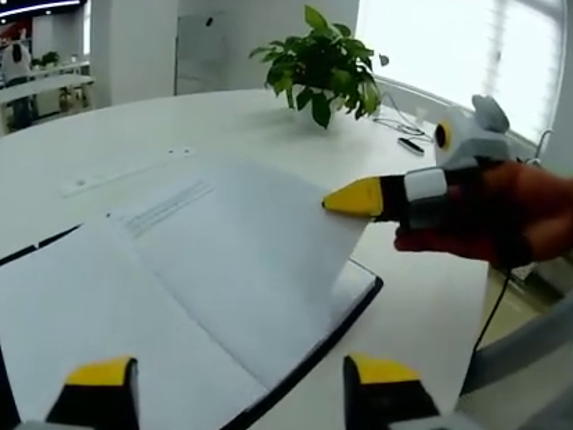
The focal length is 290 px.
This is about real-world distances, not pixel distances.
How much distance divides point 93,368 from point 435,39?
2.565m

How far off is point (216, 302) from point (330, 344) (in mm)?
114

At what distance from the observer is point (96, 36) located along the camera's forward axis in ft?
6.570

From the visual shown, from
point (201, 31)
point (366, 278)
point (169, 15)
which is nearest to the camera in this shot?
point (366, 278)

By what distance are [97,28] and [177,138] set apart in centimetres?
259.4

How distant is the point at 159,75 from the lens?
8.386 feet

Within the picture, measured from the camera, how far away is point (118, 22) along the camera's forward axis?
187.8cm

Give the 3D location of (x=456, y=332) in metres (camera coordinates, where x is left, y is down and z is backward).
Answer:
(-0.205, 0.132, -0.282)

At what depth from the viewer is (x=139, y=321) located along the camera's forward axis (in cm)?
22.1

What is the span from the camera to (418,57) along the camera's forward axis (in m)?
1.928

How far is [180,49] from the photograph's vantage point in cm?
307.1

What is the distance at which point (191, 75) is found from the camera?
3.194 metres

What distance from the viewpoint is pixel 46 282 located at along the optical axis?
0.742 feet

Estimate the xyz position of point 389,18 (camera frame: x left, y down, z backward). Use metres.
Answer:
(-0.914, -1.598, -1.900)

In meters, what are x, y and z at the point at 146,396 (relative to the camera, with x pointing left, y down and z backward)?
(0.099, 0.135, -0.167)

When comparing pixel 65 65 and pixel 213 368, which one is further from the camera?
pixel 65 65

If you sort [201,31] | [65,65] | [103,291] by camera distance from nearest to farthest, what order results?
[103,291]
[201,31]
[65,65]

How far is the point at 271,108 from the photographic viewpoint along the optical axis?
1.055 m

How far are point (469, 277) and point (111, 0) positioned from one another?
297.8 cm

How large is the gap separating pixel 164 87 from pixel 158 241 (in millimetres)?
2950

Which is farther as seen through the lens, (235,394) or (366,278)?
(366,278)

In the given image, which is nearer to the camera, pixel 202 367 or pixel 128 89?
pixel 202 367

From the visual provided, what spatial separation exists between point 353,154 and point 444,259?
402mm
